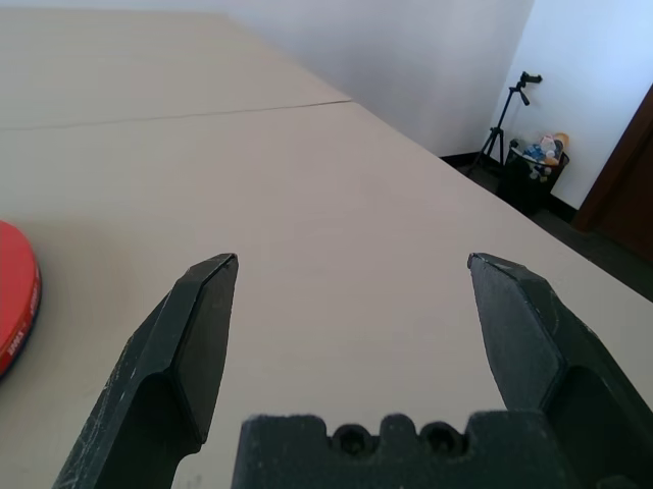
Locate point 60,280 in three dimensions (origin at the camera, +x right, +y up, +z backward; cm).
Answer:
(-14.5, -2.0, -22.1)

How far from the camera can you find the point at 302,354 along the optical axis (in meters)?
0.197

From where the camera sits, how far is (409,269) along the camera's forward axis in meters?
0.257

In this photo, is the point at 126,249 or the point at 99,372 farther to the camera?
the point at 126,249

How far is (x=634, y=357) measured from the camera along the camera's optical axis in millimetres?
215

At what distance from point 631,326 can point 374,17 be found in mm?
1661

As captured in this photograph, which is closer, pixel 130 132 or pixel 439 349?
pixel 439 349

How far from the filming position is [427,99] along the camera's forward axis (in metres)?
1.963

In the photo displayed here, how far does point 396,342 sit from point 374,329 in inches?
0.52

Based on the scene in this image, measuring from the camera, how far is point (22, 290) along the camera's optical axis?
197 mm

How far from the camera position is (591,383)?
0.242 ft

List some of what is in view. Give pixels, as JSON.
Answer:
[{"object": "tripod", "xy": [520, 96]}]

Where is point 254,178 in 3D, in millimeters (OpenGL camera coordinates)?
(-55, 55, -334)

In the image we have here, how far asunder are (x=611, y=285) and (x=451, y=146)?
6.975ft

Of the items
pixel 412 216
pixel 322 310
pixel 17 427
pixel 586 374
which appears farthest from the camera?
pixel 412 216

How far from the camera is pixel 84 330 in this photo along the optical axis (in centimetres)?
19.6

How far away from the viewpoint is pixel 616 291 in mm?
258

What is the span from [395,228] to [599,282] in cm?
14.0
